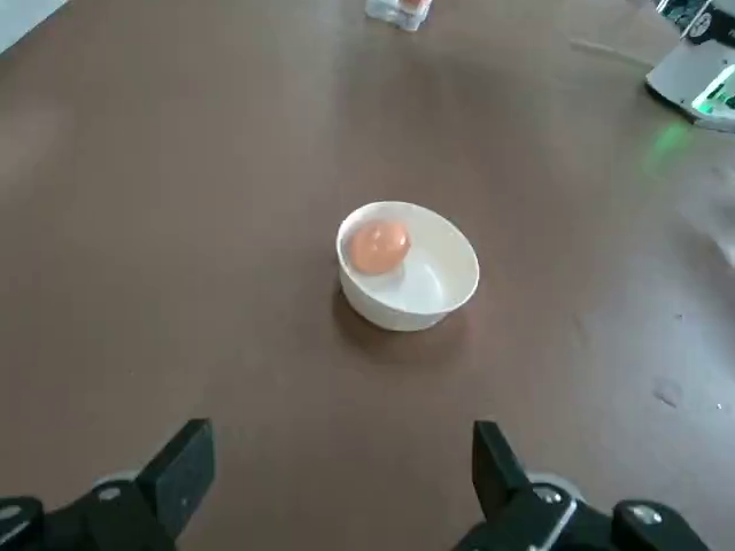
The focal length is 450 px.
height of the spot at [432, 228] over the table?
4.1 cm
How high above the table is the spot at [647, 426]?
0.0 cm
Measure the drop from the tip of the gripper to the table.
15.2 cm
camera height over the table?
30.4 cm
